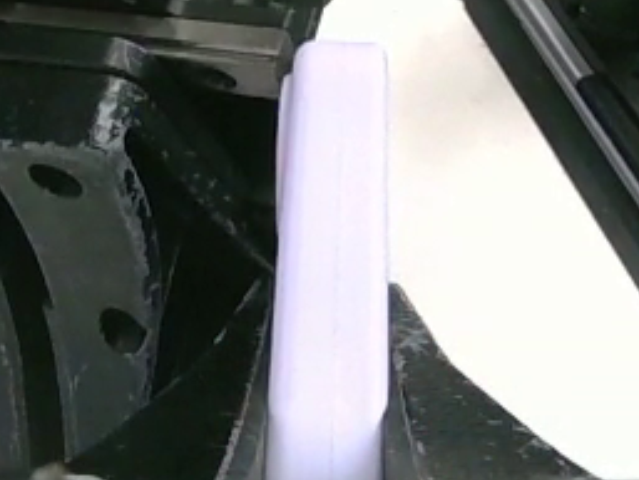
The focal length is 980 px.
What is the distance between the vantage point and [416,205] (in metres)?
0.481

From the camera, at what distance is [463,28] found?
55.7cm

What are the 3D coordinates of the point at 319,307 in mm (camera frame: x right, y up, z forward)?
(0, -7, 102)

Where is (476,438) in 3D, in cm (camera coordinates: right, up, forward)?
(1.4, -1.8, 8.8)

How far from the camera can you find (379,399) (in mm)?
98

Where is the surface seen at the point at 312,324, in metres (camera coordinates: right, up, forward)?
(-0.001, -0.009, 0.101)

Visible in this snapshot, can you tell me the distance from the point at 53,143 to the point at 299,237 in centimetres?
4.4

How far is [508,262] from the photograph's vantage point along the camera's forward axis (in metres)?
0.463

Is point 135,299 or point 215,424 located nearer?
point 215,424

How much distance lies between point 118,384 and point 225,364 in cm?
6.3

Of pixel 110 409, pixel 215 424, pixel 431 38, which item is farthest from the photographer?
pixel 431 38

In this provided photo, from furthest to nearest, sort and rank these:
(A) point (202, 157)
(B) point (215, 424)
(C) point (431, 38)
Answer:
1. (C) point (431, 38)
2. (A) point (202, 157)
3. (B) point (215, 424)

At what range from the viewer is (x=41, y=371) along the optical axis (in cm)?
17.5

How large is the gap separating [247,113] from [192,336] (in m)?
0.042

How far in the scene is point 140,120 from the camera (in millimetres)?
134

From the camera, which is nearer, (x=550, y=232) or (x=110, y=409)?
(x=110, y=409)

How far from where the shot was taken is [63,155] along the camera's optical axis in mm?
132

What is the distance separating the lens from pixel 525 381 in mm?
427

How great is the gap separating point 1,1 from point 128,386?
0.066 meters

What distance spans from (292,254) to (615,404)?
0.350 m

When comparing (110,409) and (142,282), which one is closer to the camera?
(142,282)

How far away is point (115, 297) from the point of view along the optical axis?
6.07 inches

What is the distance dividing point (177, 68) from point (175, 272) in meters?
0.036
